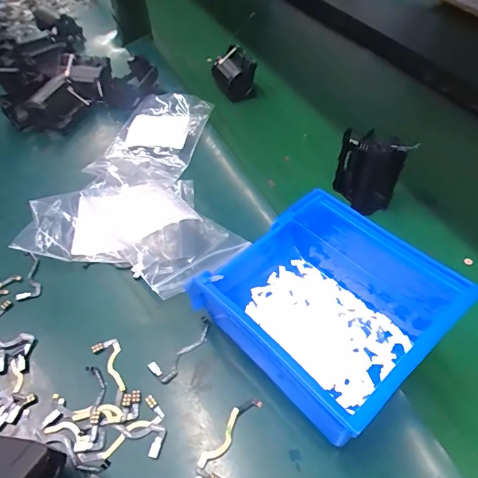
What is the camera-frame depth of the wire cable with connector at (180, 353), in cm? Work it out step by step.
Edge pixels: (152, 373), (210, 322)
Actual span across the view ≈ 5.5 cm
Span in pixels = √((210 - 152)² + (373 - 322)²) = 77 px
Focal length ≈ 400 px
Depth = focal length · actual span / span in pixels = 400 · 5.5 / 77 = 28.6 cm
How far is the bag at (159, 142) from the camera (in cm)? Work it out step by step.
Edge pixels: (182, 93), (148, 174)
Actual span across the view ≈ 9.8 cm
Span in pixels = √((182 - 148)² + (174 - 93)²) = 88 px
Depth = focal length · actual span / span in pixels = 400 · 9.8 / 88 = 44.5 cm
